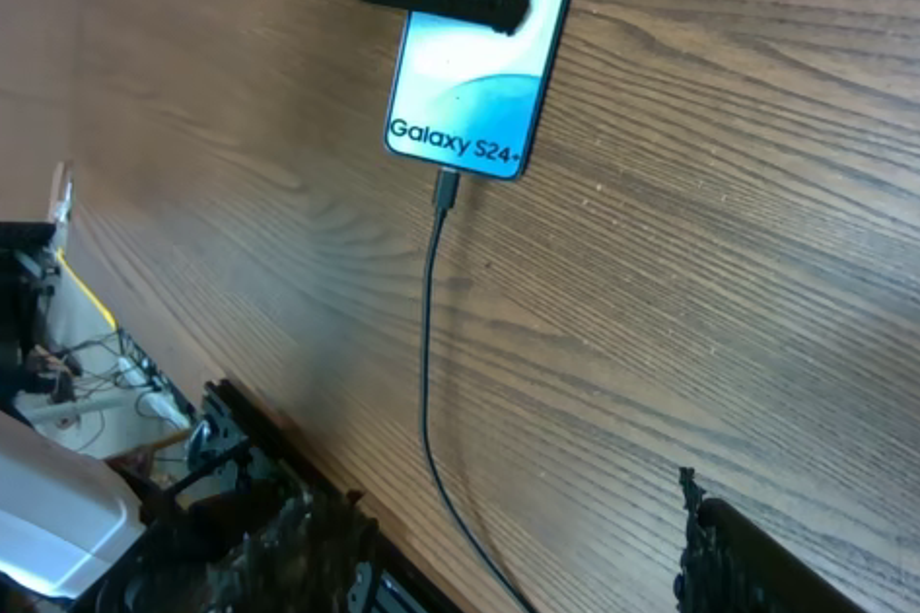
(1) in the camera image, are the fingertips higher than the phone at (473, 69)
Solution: no
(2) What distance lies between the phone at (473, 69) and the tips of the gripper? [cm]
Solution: 30.2 cm
